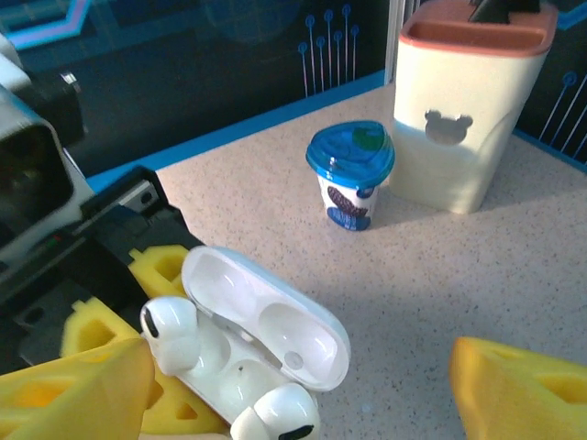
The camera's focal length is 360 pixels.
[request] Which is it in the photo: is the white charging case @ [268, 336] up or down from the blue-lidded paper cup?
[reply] Down
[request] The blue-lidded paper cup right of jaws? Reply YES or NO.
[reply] YES
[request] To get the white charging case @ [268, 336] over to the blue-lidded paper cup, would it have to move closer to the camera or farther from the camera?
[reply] Farther
